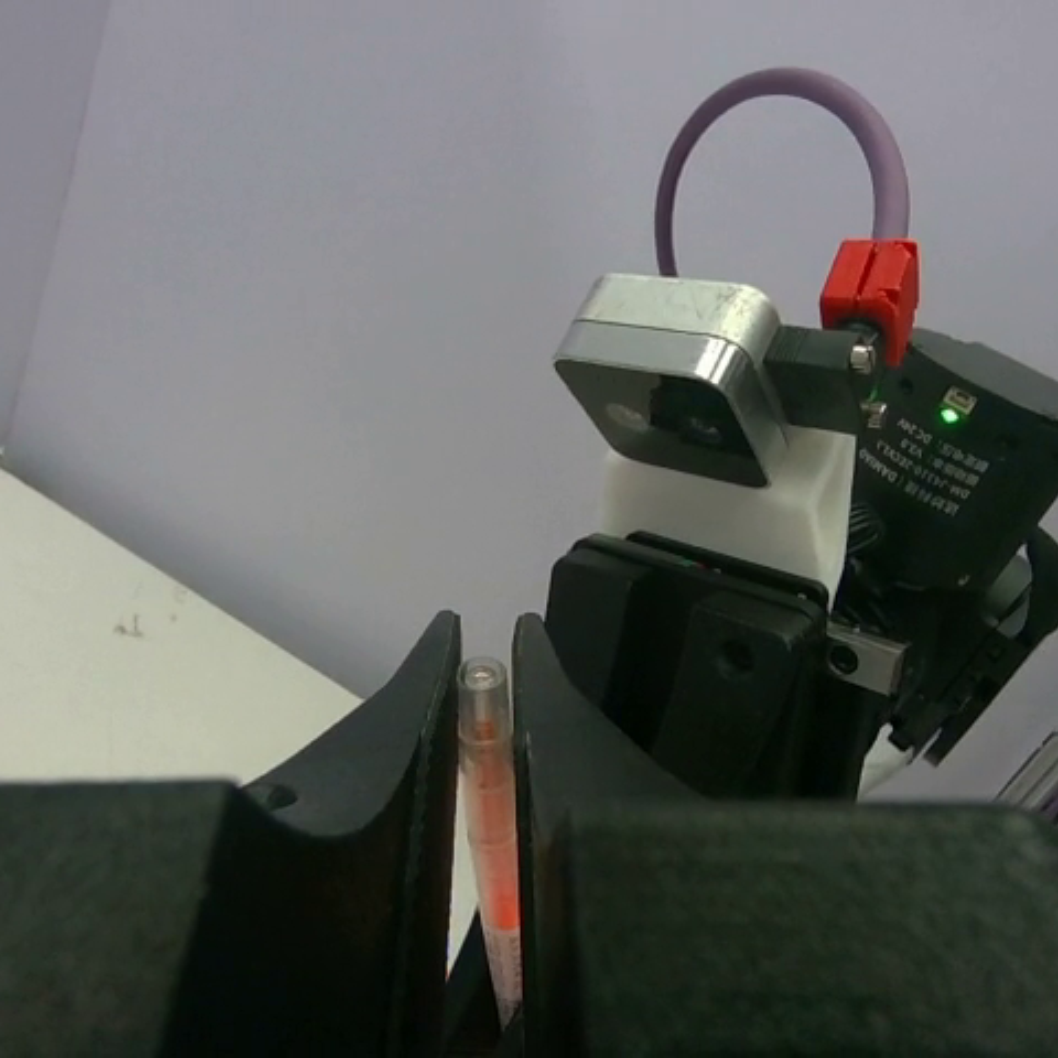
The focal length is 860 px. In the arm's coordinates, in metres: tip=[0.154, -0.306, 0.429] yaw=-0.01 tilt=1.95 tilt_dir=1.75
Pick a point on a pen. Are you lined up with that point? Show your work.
Pen: at (483, 695)
Spot straight below the gripper: below the picture
Gap right in the picture ≈ -0.002 m
Gap up in the picture ≈ -0.015 m (measured parallel to the ground, though from here the point appears above the landing spot)
Picture right, in the arm's axes = (cos(yaw), sin(yaw)) = (cos(-0.01), sin(-0.01)) = (1.000, -0.010)
Picture up, in the arm's axes = (-sin(yaw), cos(yaw)) = (0.010, 1.000)
Move = gap right × picture right + gap up × picture up = -0.002 × (1.000, -0.010) + (-0.015) × (0.010, 1.000) = (-0.002, -0.015) m
Goal = tip + move = (0.154, -0.306) + (-0.002, -0.015) = (0.152, -0.321) m
Length of the move = √((-0.002)² + (-0.015)²) = 0.015 m
Lined up (within 0.02 m)? 0.015 < 0.02, so yes
